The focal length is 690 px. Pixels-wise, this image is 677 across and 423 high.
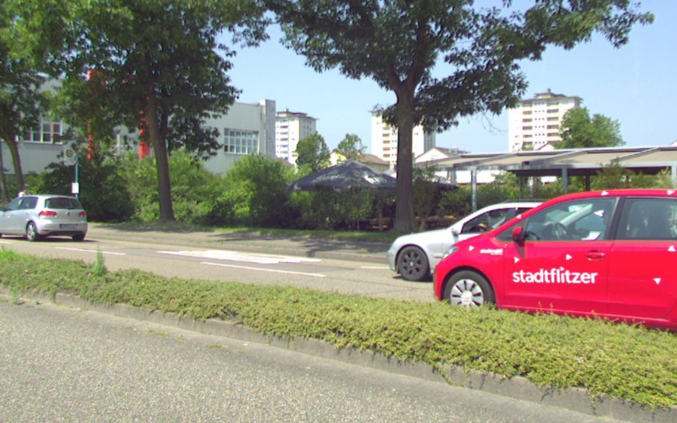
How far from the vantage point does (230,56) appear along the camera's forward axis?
94.5 ft

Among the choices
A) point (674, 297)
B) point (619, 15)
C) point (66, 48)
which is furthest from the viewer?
point (66, 48)

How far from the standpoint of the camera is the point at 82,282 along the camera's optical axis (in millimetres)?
8605

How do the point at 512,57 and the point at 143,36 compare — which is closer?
the point at 512,57

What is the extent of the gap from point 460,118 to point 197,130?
1236 cm

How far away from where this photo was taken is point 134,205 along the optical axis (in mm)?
45124

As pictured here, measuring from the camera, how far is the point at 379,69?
19.9m

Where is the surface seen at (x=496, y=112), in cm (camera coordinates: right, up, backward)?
(460, 282, -2024)

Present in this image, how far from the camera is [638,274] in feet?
21.1

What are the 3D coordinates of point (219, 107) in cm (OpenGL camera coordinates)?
(-452, 387, -2597)

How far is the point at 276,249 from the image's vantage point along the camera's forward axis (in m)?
18.9

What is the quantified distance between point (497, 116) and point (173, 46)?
1062 cm

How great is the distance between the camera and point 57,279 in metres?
8.73

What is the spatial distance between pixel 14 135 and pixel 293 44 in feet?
61.8

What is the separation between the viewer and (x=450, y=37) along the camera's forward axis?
19.2 meters

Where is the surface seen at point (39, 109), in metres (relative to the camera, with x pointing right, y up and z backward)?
(-15.50, 5.11, -34.96)

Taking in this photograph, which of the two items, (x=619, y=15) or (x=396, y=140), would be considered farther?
(x=396, y=140)

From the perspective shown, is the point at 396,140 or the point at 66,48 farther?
the point at 66,48

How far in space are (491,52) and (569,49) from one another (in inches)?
86.8

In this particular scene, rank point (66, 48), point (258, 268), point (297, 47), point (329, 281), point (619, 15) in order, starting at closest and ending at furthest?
point (329, 281), point (258, 268), point (619, 15), point (297, 47), point (66, 48)

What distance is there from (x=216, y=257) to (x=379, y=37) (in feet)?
23.7

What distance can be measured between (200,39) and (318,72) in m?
7.00

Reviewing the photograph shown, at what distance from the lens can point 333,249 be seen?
18621mm
